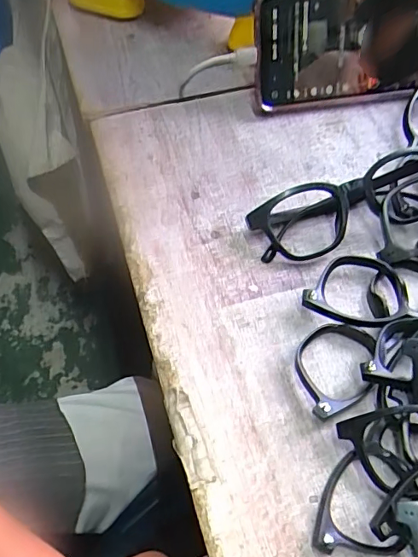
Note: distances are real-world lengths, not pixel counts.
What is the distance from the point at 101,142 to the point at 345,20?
0.203 metres

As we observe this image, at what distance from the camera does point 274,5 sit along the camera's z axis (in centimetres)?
37.3

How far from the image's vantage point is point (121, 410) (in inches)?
19.68

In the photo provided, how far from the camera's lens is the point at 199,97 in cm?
42.2

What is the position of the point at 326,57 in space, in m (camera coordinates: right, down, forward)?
(0.090, -0.167, 0.396)

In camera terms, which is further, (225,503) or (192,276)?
(192,276)

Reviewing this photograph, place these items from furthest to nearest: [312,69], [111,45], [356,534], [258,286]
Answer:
1. [111,45]
2. [312,69]
3. [258,286]
4. [356,534]

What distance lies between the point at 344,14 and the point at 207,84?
114 mm

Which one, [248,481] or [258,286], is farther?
[258,286]

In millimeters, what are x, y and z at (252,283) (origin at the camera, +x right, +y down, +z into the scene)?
(28, 4, 325)

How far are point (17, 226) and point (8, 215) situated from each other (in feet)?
0.123

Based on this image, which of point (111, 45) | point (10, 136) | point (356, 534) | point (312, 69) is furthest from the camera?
point (10, 136)

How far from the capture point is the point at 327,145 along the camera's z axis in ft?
1.294

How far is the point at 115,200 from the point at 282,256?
0.421ft

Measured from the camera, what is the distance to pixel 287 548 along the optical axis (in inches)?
9.46

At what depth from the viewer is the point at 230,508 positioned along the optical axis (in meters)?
0.250

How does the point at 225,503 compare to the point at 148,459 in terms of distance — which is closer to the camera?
the point at 225,503

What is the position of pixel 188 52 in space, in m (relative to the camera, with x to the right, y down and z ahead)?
(-0.018, -0.195, 0.451)

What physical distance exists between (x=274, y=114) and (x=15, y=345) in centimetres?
88.4

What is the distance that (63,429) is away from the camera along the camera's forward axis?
1.472 ft

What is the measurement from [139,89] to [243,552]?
0.352 m

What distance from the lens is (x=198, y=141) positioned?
1.284 feet

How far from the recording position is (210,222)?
1.148ft
